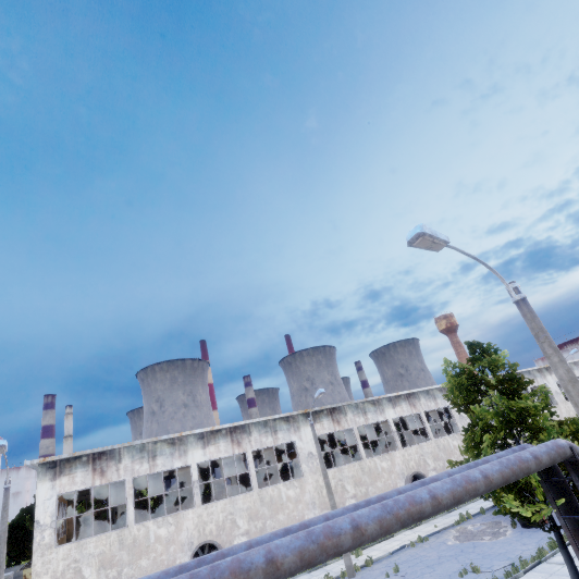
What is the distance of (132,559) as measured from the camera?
763 inches

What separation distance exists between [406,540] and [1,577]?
23.5 metres

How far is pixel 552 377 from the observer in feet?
151

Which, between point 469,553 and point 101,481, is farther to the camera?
point 101,481

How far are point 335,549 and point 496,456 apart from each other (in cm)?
696

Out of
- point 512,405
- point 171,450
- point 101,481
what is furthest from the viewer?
point 171,450

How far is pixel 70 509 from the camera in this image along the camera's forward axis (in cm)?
3265

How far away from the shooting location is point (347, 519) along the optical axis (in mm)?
6930

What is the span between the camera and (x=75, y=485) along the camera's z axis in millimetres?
19928

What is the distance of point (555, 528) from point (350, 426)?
19187 mm

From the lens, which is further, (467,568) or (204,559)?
(467,568)

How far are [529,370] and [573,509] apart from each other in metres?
39.8

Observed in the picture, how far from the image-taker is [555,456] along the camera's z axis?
33.6 ft

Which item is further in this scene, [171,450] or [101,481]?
[171,450]

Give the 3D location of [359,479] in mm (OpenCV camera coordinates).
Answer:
(5525, 15401, 27843)

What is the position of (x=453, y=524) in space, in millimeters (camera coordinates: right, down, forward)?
(11624, 16955, 25141)

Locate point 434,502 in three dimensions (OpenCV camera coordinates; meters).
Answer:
(3.21, 4.80, 7.83)

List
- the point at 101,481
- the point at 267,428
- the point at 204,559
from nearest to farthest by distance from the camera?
the point at 204,559 → the point at 101,481 → the point at 267,428

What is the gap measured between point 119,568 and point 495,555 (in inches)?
804

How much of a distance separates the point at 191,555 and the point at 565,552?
61.0 ft

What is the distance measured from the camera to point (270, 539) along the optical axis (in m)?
7.03

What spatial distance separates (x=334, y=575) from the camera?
2092 cm

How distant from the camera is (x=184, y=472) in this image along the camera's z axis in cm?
3850
